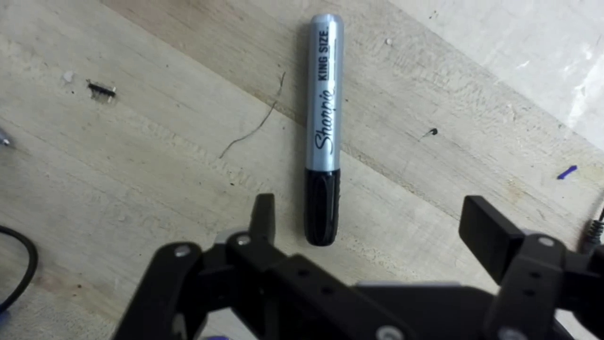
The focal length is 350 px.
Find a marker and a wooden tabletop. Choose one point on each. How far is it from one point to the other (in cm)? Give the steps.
Marker: pixel (323, 127), depth ≈ 20.3 cm
Wooden tabletop: pixel (155, 156), depth ≈ 22.2 cm
Offset in the image plane ≈ 10.8 cm
Depth offset = 22.2 − 20.3 = 1.9 cm
Straight-line distance = √(offset in the image plane² + depth offset²) = √(10.8² + 1.9²) = 11.0 cm
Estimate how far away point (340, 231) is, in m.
0.238
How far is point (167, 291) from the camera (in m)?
0.090
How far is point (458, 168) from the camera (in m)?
0.234
